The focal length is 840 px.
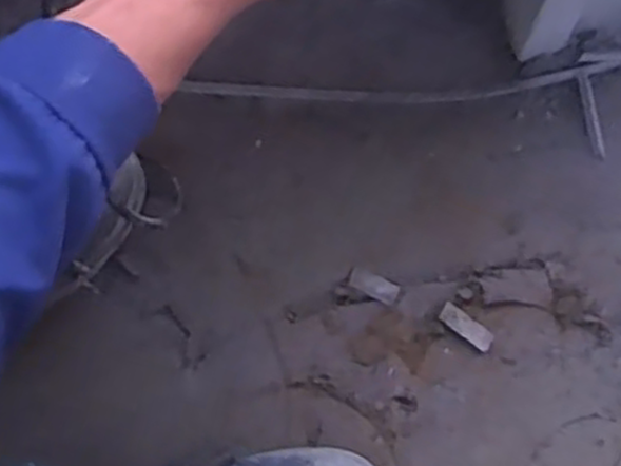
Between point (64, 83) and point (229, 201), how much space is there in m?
0.38

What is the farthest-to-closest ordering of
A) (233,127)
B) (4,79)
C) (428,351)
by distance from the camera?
(233,127), (428,351), (4,79)

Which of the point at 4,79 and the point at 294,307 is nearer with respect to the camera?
the point at 4,79

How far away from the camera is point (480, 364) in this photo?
2.124 feet

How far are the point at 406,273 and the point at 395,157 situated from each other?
10.1 cm

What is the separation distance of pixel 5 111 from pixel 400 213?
419 millimetres

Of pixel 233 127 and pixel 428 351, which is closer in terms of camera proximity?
pixel 428 351

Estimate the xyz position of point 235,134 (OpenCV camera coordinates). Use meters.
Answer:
(-0.064, -0.084, 0.715)

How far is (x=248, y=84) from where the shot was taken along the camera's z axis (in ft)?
2.38

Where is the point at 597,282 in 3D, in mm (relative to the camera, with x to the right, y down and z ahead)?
(230, 39, 669)

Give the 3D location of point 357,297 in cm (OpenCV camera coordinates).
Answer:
(3.8, 5.1, 66.3)

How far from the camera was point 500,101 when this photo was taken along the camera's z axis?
0.71 meters

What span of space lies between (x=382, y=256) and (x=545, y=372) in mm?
157

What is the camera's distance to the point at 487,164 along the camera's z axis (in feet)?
2.28

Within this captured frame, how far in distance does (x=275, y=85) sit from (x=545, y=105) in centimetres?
23.0

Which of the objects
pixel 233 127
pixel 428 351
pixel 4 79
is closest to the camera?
pixel 4 79

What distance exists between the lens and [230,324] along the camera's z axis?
0.67 metres

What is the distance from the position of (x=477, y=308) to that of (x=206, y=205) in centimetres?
23.6

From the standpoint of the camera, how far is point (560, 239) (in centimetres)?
67.2

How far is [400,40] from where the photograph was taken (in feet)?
2.43

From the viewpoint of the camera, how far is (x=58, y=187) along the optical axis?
31.4 cm

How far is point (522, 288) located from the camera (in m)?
0.66
